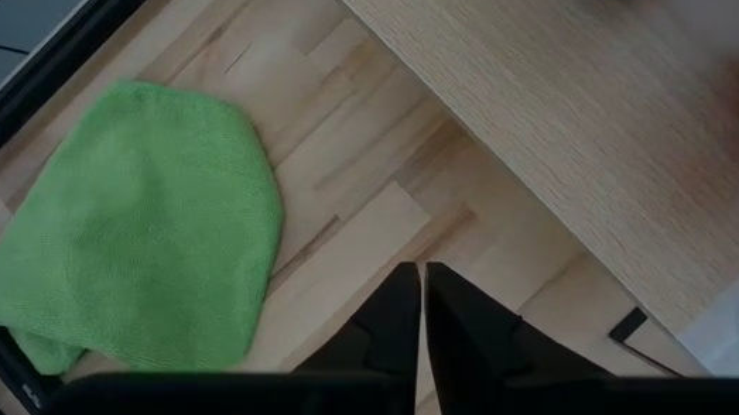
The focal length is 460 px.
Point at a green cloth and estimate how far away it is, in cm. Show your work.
Location: (122, 274)
Edges: (86, 349), (240, 113)
Size in the image = √((240 − 86)² + (349 − 113)²) = 282 px
Actual size ≈ 19.5 cm
Depth = focal length × actual size ÷ size in the image = 460 × 19.5 ÷ 282 = 31.8 cm
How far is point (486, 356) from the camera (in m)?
0.063
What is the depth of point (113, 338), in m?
0.299
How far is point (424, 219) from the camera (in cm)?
34.7
